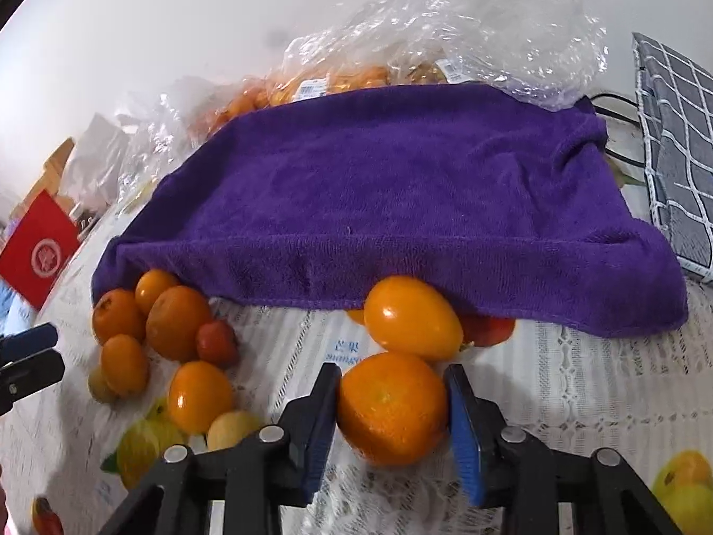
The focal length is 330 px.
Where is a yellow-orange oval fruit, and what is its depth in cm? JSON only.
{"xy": [407, 315], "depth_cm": 12.1}
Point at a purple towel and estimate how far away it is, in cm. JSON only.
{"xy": [486, 196], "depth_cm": 18.3}
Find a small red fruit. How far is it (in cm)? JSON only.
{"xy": [216, 337], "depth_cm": 13.7}
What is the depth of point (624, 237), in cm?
10.9
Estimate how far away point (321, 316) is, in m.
0.158
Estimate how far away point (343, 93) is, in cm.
26.7
